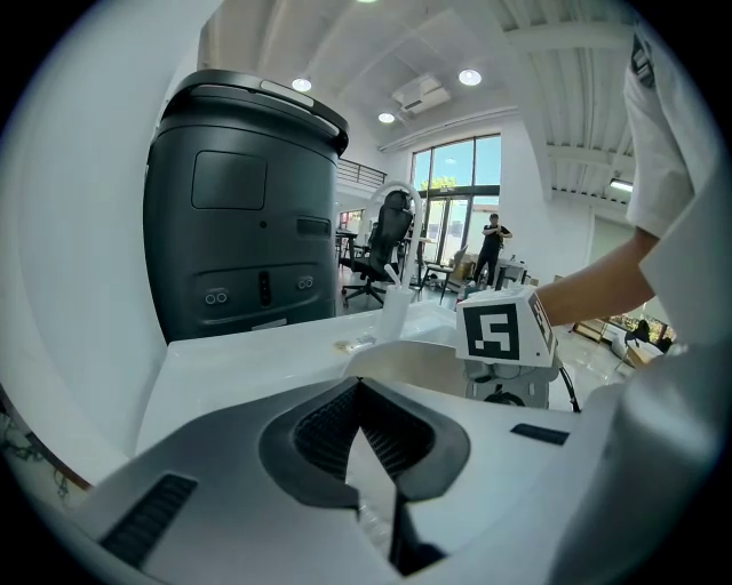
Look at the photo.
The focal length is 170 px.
Depth estimate for the tall dark bin at (246, 216), please. Answer in m. No need to be exact.
0.31 m
Tell me the distance from the viewpoint to the white cup at (394, 315). Answer in m. No need to be exact.
0.36 m
is the surface at (276, 271) closer than 0.3 m to the camera
Return a boolean.
false
closest to cam between the surface at (413, 154) and the surface at (353, 289)?
the surface at (353, 289)
Which is nearer to us in this shot, the surface at (404, 184) or the surface at (443, 240)?
the surface at (404, 184)
